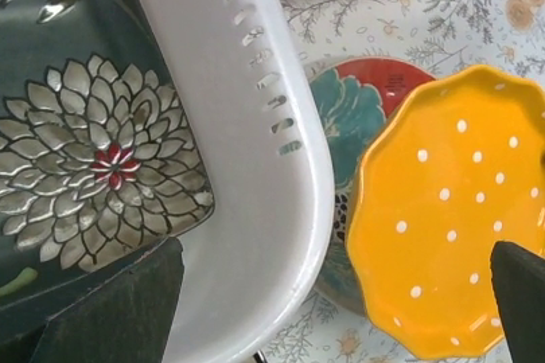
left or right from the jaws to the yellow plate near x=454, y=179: right
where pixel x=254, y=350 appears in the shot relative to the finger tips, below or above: below
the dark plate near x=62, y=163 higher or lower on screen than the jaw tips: higher
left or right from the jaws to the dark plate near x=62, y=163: left
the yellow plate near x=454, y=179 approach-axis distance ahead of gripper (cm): 14.3
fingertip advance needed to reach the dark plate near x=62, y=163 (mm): 135
